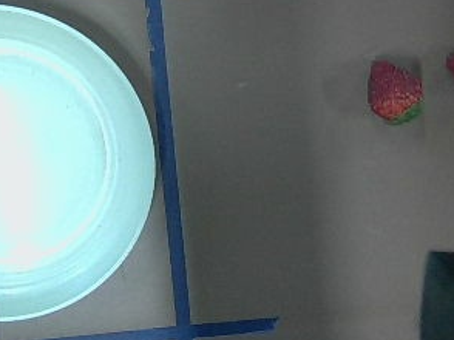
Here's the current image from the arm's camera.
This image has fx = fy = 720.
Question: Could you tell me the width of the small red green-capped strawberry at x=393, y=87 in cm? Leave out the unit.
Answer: 3.1

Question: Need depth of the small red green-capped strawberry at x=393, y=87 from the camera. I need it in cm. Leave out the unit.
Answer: 43.1

